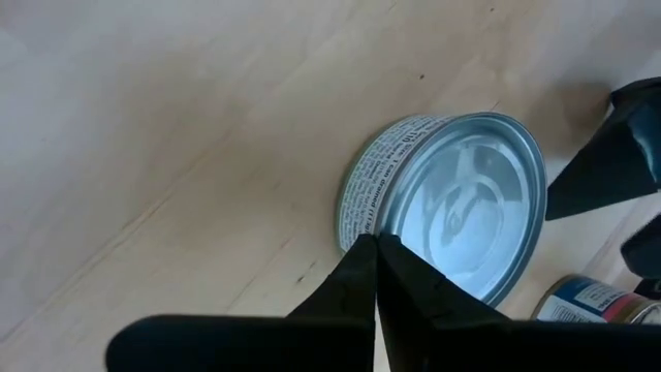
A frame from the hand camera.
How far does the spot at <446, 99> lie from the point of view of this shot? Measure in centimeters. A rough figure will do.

13 centimeters

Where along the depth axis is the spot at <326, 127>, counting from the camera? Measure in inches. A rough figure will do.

4 inches

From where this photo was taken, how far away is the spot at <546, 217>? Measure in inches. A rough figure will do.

6 inches

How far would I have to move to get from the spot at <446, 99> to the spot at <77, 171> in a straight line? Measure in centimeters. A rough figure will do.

12 centimeters

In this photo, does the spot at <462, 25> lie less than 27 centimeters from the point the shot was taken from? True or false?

true

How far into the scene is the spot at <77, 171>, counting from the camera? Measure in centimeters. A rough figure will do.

8 centimeters

